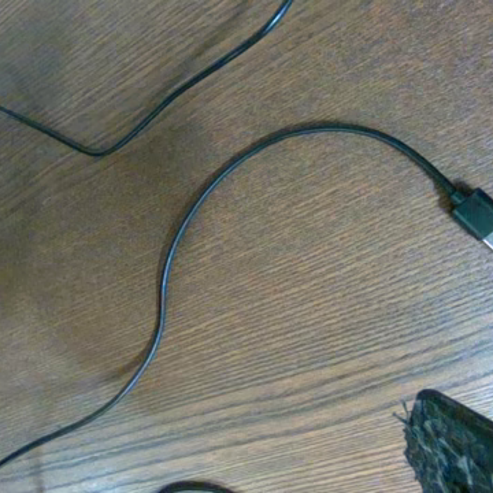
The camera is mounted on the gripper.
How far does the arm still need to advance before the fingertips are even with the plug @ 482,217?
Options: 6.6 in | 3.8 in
3.8 in
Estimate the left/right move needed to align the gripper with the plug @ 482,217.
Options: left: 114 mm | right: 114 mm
right: 114 mm
